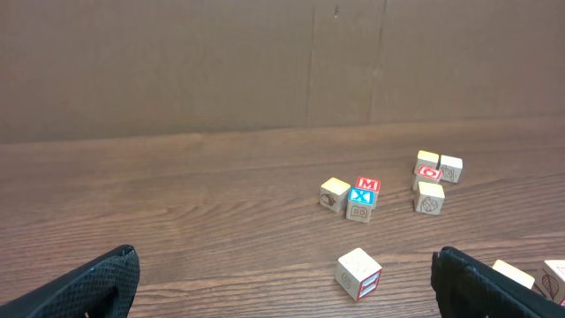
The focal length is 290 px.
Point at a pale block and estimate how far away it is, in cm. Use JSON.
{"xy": [357, 269], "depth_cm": 26.7}
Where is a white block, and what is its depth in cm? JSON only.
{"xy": [450, 162], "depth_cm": 44.5}
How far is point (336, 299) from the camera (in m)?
0.273
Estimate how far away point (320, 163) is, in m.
0.499
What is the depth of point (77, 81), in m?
0.535
